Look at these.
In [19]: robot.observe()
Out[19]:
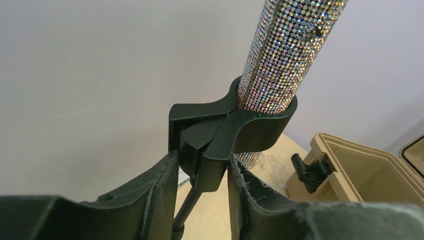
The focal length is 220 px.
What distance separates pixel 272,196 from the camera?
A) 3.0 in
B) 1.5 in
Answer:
A)
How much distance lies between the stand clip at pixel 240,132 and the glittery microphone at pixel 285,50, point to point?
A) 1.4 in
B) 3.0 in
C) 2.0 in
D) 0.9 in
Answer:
C)
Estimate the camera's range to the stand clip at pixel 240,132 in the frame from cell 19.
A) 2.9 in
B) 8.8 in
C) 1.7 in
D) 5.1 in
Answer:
D)
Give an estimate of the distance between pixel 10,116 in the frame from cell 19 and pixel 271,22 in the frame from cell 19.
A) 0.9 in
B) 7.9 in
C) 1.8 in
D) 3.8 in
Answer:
B)
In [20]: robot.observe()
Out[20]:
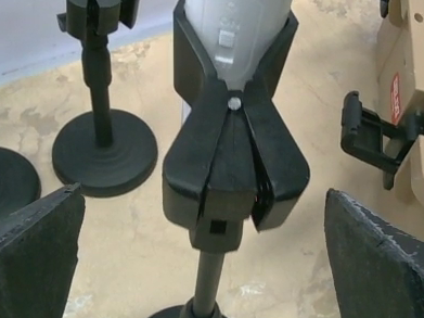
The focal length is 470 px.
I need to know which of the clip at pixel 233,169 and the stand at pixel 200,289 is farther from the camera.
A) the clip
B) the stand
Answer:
B)
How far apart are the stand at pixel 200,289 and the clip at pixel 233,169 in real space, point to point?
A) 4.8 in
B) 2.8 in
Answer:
A)
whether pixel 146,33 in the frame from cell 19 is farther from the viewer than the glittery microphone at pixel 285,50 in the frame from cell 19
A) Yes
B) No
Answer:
A)
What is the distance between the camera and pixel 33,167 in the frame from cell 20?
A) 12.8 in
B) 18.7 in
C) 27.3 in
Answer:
B)
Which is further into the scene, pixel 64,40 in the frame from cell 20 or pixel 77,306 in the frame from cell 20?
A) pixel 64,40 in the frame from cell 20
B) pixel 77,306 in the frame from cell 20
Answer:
A)
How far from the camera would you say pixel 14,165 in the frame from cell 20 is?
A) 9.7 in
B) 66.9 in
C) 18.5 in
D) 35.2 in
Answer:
C)
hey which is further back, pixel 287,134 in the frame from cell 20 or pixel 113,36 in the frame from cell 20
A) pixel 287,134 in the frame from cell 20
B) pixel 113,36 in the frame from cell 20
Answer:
B)
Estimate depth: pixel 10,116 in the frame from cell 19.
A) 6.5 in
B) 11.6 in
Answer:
A)
